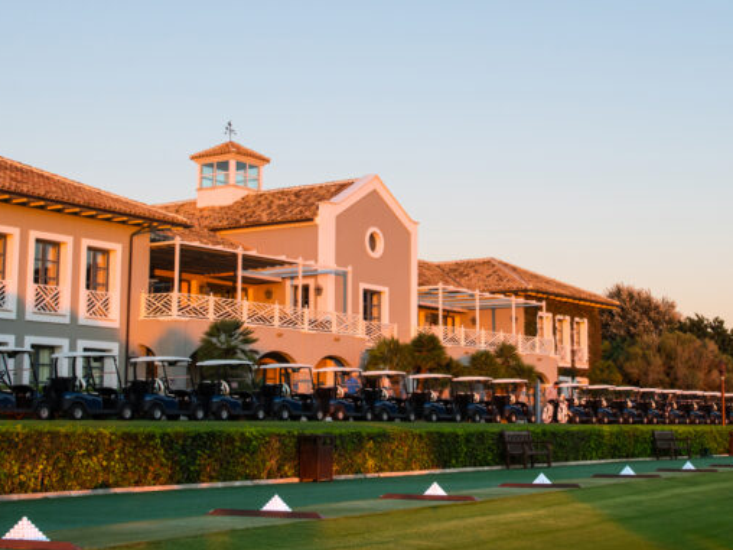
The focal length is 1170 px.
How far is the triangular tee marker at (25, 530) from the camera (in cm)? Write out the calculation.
Edges: (2, 536), (49, 538)
Actual size across the line of sight ≈ 39.5 cm
Size in pixels = √((49 - 2)² + (538 - 536)²) = 47 px
Depth = focal length · actual size / size in pixels = 1170 · 39.5 / 47 = 983.3 cm
